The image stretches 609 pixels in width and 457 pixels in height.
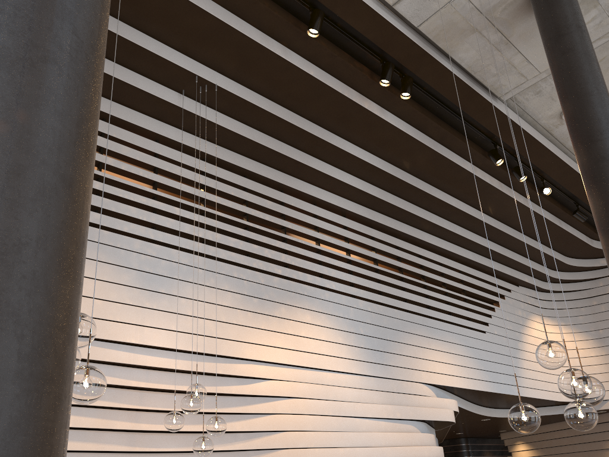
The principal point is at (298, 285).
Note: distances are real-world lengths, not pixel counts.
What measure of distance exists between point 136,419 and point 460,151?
564cm

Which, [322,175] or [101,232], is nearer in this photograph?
[101,232]

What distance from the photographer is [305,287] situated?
6.48 m

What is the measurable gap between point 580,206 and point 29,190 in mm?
10464

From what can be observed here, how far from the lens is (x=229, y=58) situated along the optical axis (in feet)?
17.8

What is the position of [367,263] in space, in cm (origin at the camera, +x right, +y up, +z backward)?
(100, 31, -754)

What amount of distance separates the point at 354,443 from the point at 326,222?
2.94 m

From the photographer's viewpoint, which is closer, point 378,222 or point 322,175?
point 322,175

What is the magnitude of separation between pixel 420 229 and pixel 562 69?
4.05 meters

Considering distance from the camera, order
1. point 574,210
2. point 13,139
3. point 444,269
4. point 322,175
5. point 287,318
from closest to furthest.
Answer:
1. point 13,139
2. point 287,318
3. point 322,175
4. point 444,269
5. point 574,210

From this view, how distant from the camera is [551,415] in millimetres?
11223

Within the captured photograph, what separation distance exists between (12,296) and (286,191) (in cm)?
627

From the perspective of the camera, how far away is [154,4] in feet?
15.7

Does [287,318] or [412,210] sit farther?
[412,210]

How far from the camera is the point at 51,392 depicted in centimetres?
80

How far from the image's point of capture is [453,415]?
7.69 m

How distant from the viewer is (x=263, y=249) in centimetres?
619

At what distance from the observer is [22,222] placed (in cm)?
81

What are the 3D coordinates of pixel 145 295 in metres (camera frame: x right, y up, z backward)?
(-1.45, -0.10, -4.95)

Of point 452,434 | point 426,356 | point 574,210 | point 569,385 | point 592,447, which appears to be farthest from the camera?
point 452,434

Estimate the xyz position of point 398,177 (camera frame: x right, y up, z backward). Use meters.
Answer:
(1.41, 1.52, -7.42)

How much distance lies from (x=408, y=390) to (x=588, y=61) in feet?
14.6

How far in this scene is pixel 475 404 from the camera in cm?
1015
